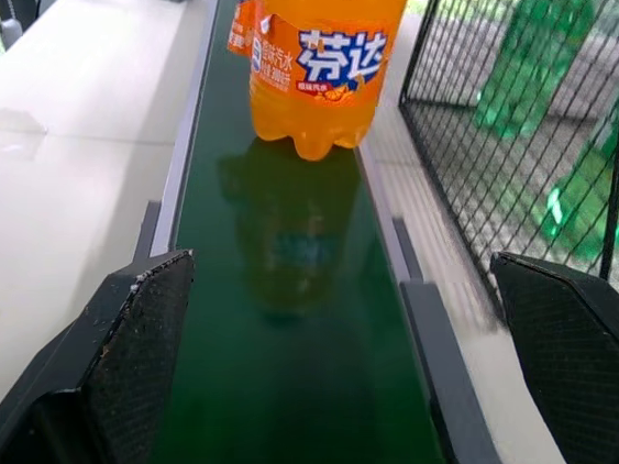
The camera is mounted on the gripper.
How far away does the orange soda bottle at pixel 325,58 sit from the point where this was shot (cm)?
18.5 cm, roughly.

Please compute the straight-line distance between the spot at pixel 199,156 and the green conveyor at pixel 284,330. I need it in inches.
Roughly 4.2 in in a straight line.

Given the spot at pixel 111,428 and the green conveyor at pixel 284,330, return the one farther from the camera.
The green conveyor at pixel 284,330 is the farther one.

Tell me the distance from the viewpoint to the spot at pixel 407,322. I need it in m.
Around 0.159 m.

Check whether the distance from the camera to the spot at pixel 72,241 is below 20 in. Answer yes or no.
yes

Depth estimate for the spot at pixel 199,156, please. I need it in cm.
Its depth is about 21.6 cm.

